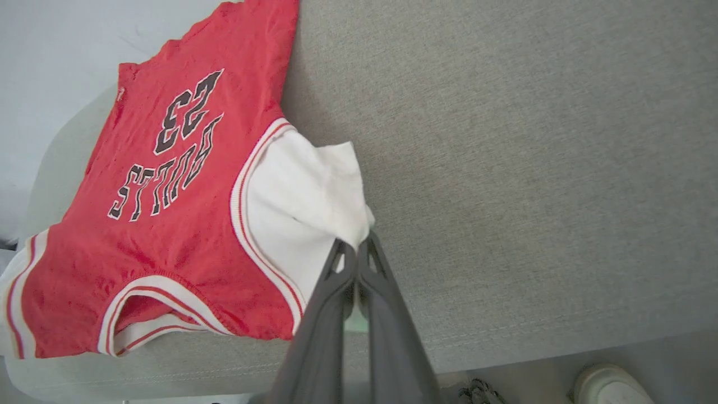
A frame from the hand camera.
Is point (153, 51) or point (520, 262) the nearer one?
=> Point (520, 262).
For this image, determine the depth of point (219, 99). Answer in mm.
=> It's 268 millimeters away.
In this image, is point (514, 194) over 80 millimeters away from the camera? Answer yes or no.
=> Yes.
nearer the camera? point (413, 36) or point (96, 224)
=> Point (413, 36) is nearer the lens.
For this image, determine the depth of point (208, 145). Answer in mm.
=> Around 243 millimeters.
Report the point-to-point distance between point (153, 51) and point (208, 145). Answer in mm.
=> approx 543 millimeters
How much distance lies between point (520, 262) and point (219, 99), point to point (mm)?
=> That's roughly 290 millimeters.
